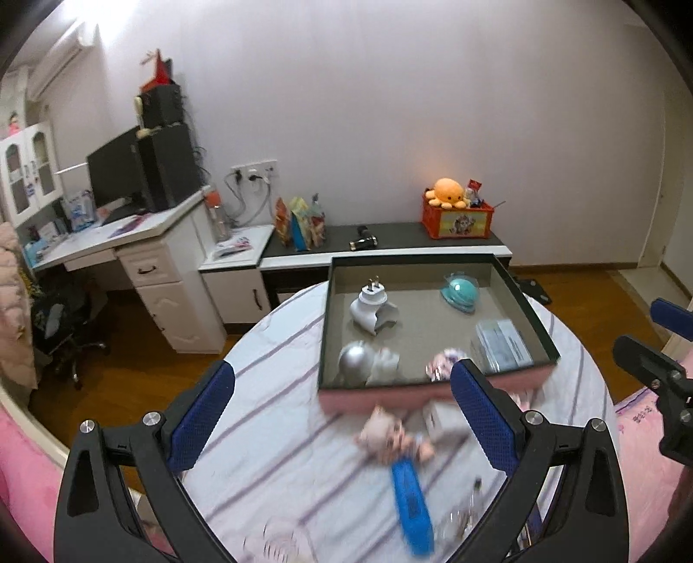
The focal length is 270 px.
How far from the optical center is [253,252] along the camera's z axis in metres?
1.16

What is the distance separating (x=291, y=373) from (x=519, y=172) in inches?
62.40

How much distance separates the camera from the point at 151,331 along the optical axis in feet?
4.63

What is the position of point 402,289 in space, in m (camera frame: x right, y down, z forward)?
(0.102, 0.008, 0.429)

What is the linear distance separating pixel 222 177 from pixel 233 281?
0.57 metres

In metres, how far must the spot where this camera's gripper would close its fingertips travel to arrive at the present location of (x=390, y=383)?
0.13

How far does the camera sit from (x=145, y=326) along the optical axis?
1454mm

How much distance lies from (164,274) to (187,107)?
34.16 inches

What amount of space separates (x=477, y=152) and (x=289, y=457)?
1.48 metres

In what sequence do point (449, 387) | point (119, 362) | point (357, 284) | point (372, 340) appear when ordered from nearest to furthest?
point (449, 387), point (372, 340), point (357, 284), point (119, 362)

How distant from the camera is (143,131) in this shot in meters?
0.76

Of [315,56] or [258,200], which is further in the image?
[258,200]

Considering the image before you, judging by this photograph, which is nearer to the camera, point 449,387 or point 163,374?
point 449,387

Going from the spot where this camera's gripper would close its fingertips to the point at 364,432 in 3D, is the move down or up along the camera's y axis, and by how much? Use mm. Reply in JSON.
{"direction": "down", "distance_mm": 102}

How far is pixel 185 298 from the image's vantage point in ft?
3.35

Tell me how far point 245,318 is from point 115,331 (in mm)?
1175

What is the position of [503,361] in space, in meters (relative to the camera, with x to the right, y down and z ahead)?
(0.192, 0.090, 0.261)

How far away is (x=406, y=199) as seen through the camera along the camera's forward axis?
51.93 inches

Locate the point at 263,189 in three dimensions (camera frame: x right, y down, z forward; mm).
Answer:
(-387, -490, 1264)

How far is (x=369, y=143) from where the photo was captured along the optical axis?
115.1cm

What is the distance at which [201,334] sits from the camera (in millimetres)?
1164

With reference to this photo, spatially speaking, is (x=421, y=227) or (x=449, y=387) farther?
(x=421, y=227)

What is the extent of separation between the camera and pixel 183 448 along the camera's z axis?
0.195 feet

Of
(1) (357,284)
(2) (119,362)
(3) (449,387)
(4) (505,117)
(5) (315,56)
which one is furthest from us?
(2) (119,362)

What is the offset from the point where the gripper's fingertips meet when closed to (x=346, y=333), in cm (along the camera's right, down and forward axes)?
(0.9, 3.2, 23.2)

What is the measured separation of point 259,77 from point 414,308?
1241 mm

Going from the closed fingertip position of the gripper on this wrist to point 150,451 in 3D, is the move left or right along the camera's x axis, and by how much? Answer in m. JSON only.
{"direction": "left", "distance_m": 0.050}
